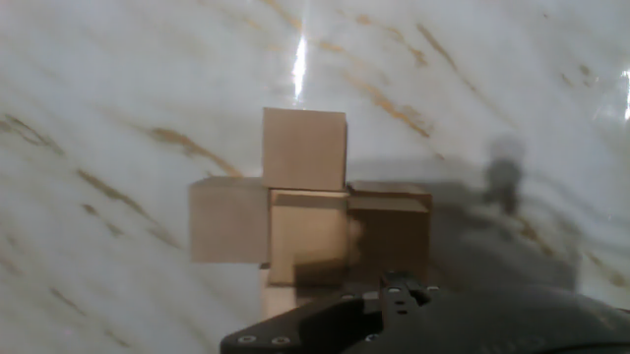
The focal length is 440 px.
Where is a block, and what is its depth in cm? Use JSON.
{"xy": [305, 134], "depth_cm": 31.5}
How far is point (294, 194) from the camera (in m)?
0.32
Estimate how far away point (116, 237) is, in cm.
38.9
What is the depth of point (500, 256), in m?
0.39
